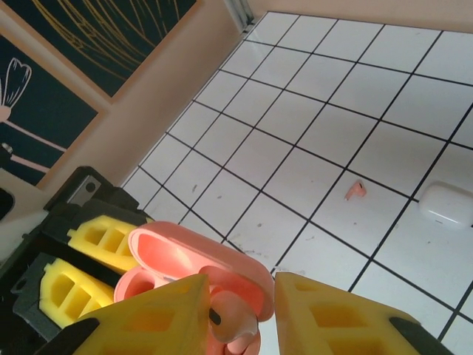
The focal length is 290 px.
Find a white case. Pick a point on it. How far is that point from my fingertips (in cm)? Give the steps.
Where the fingertips would meet: pixel (242, 288), depth ≈ 9.3 cm
White case: pixel (445, 205), depth ≈ 35.7 cm
Forward = object depth − fingertip depth = 35.7 − 9.3 = 26.4 cm
Right of the fingertips ≈ 25.6 cm
Down from the fingertips ≈ -0.4 cm
Total distance = √(forward² + right² + down²) = √(26.4² + 25.6² + (-0.4)²) = 36.8 cm
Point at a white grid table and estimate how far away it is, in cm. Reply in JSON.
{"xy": [318, 119], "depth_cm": 51.7}
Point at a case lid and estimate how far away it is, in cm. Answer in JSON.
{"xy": [185, 255], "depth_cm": 10.5}
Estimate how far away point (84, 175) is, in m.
0.175
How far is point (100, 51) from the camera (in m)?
0.592
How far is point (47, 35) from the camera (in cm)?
52.3
